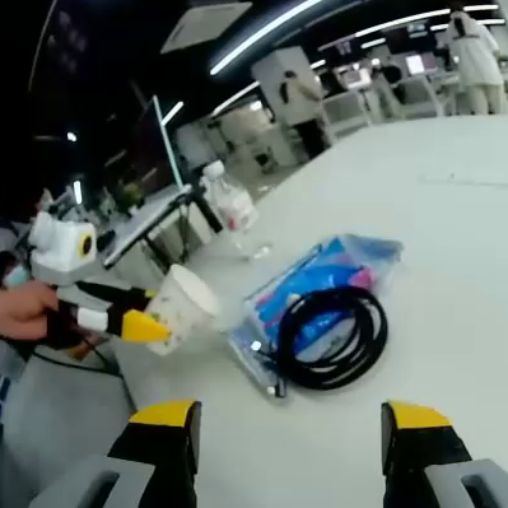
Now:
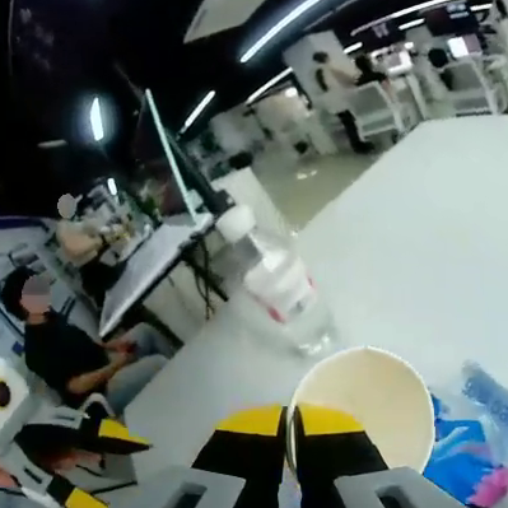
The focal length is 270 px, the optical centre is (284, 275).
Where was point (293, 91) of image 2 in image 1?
[258, 104]
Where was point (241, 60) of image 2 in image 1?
[211, 72]
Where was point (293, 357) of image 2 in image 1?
[242, 262]
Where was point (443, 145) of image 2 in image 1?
[368, 144]
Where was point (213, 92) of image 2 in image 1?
[181, 102]
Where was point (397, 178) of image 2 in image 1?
[327, 167]
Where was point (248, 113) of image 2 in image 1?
[213, 126]
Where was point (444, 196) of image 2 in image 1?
[355, 173]
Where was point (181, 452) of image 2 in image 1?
hidden
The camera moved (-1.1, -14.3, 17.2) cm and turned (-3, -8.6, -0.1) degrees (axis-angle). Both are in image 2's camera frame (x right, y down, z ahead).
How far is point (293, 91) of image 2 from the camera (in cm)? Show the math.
Match in image 1: (258, 104)
Lens distortion: too large to triangulate
Estimated depth ≈ 366.6 cm
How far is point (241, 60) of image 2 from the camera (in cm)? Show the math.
Match in image 1: (211, 72)
Lens distortion: too large to triangulate
Estimated depth ≈ 336.3 cm
